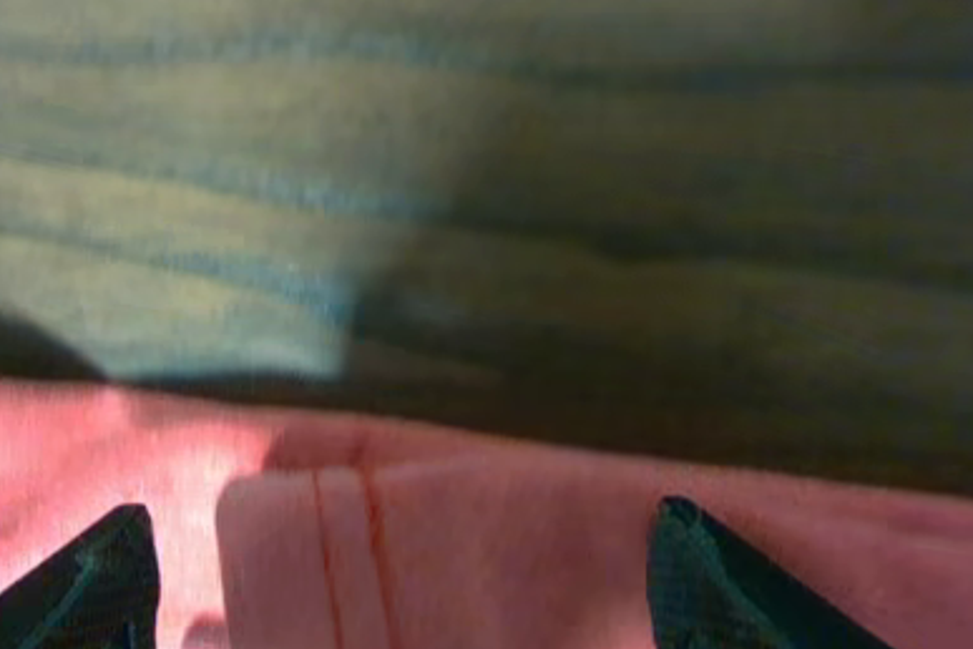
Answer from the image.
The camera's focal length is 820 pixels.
| the wrinkled red cloth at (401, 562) observed depth | 0.119 m |
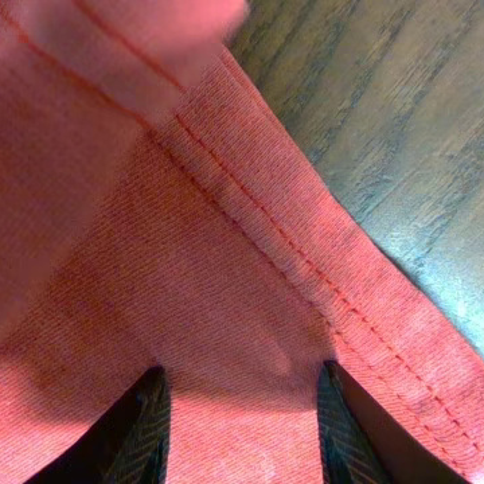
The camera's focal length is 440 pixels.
| the red cloth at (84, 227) observed depth | 0.085 m |
